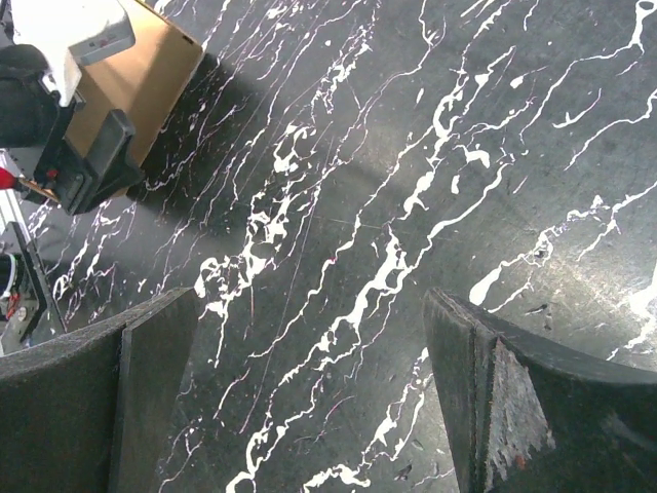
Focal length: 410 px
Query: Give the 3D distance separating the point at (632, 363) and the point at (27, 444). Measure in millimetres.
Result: 222 millimetres
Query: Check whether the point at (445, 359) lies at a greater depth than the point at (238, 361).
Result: No
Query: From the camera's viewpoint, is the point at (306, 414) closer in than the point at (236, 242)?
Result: Yes
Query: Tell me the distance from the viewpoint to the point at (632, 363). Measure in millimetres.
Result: 182 millimetres
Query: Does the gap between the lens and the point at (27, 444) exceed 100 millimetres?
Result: No
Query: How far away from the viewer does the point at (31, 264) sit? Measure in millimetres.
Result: 545 millimetres
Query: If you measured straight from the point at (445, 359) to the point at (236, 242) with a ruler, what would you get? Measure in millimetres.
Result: 243 millimetres
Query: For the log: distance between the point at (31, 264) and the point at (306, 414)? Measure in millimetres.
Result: 487 millimetres
